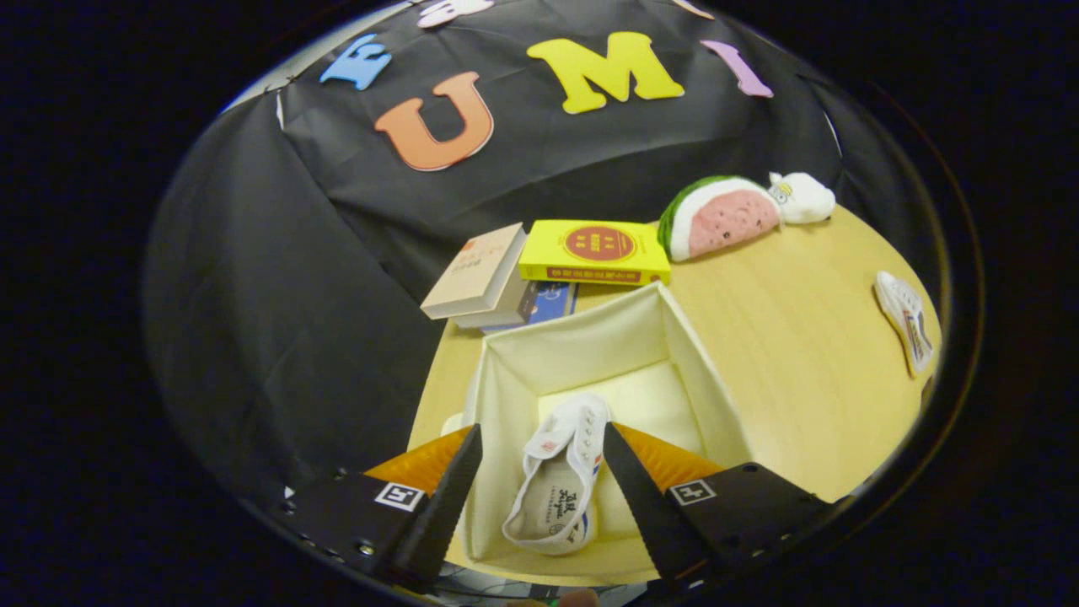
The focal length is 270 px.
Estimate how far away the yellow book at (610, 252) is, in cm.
50.0
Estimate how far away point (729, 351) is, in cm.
31.3
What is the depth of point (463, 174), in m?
0.621
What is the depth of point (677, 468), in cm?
8.5
